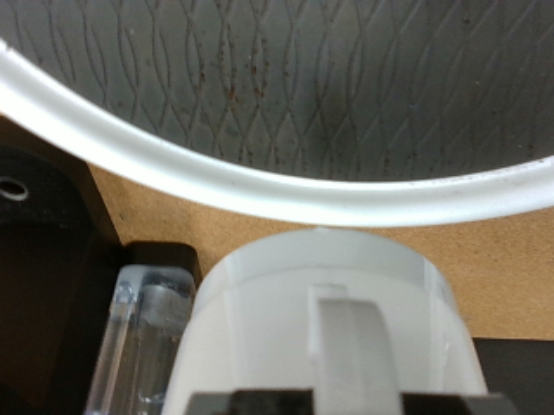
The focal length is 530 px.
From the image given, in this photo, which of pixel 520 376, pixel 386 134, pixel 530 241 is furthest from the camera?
pixel 520 376

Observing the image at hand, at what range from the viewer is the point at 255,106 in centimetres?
17.5

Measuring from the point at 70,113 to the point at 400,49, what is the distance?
0.353 ft

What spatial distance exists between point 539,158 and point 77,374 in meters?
0.415

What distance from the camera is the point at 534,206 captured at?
190mm

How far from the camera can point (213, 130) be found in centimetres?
18.4

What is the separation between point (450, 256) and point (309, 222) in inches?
15.86

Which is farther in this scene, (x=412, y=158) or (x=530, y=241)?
(x=530, y=241)

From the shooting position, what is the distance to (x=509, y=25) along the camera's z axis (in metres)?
0.151

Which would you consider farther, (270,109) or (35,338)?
(35,338)

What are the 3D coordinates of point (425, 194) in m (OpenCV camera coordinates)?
(0.052, -0.005, 0.197)

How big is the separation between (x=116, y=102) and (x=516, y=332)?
0.666 meters

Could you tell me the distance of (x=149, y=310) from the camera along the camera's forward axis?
54.0 cm

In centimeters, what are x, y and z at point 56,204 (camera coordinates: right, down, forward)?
(-20.3, -0.2, 47.1)

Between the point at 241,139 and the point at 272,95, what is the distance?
0.071 feet

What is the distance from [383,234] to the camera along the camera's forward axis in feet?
1.762

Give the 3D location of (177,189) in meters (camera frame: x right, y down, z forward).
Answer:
(-0.039, -0.006, 0.192)

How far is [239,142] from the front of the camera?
187 millimetres

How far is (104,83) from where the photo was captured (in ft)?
0.566

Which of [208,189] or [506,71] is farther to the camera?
[208,189]

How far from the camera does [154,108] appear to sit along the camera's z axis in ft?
0.587

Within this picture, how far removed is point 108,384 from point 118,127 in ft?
1.267

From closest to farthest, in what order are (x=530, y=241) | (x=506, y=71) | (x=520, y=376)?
(x=506, y=71) → (x=530, y=241) → (x=520, y=376)
